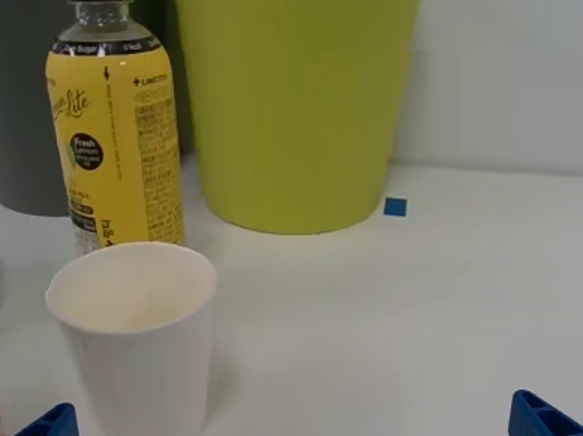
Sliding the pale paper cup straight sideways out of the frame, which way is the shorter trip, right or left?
Left
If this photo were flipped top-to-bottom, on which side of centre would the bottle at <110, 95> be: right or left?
Left
